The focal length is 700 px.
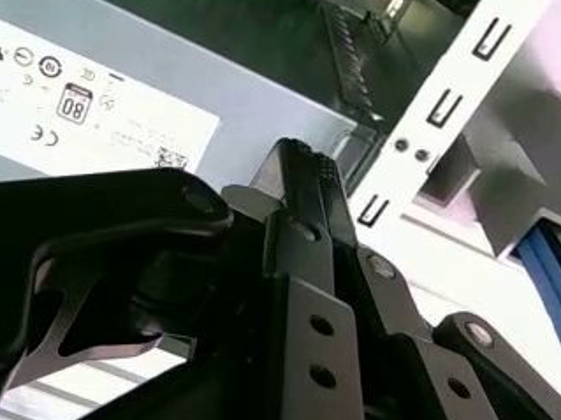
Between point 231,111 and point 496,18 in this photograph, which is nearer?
point 496,18

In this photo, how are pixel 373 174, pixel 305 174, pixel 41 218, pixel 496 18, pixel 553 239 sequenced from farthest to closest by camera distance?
pixel 553 239, pixel 373 174, pixel 496 18, pixel 305 174, pixel 41 218

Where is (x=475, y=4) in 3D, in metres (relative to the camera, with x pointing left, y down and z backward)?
(-0.051, -0.053, -0.184)

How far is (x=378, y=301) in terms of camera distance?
115 millimetres

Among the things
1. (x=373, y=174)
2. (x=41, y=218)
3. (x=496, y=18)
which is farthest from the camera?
(x=373, y=174)

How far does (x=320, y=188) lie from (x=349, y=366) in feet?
0.214

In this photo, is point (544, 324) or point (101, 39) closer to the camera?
point (101, 39)

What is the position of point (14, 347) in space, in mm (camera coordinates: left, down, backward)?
(28, 14, -71)

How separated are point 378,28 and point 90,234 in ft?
0.821

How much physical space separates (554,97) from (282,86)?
0.216m

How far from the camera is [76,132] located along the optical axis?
0.704 ft

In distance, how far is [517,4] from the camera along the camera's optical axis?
7.16 inches

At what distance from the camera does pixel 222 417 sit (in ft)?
0.266

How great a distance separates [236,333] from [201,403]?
0.85 inches

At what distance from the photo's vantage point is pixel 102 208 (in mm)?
100

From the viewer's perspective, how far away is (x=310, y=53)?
0.252 metres

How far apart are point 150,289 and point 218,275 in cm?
1.2

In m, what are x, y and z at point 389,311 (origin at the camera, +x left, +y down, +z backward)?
(-0.017, 0.016, -0.113)

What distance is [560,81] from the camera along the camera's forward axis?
1.211 feet

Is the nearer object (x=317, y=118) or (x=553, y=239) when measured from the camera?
(x=317, y=118)

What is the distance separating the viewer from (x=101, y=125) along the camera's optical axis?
21.4 cm

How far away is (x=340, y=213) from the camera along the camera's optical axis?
143 millimetres

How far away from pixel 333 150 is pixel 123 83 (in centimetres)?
6.7
